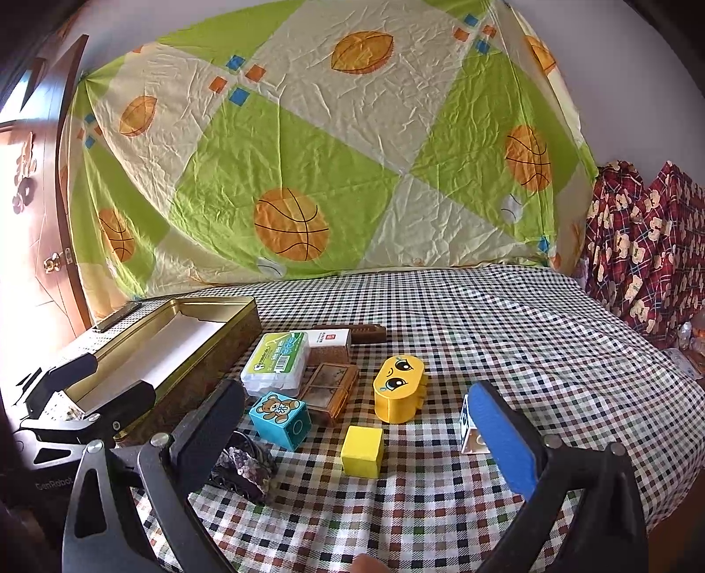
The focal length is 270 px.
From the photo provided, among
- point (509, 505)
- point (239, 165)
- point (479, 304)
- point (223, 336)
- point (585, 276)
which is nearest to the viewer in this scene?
point (509, 505)

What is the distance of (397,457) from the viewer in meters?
0.18

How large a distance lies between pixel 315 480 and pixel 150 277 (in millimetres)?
675

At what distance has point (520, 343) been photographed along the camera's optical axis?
0.29 meters

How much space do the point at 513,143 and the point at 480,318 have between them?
42.1 cm

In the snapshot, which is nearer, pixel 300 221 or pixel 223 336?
pixel 223 336

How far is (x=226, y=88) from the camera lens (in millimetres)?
393

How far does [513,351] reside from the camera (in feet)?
0.92

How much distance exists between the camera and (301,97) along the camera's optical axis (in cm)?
41.9

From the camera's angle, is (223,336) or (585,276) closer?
(223,336)

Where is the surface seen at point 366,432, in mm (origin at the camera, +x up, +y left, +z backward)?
(-89, -7, -173)

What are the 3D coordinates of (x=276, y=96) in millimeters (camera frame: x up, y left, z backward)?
(421, 160, -414)

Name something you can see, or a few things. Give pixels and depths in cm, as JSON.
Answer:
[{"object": "cube", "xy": [362, 451], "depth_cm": 15.9}]

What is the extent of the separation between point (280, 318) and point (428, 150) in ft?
1.40

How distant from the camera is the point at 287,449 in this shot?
193 mm

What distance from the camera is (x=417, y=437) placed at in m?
0.19

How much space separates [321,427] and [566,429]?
0.22 m

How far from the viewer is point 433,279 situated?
1.701ft
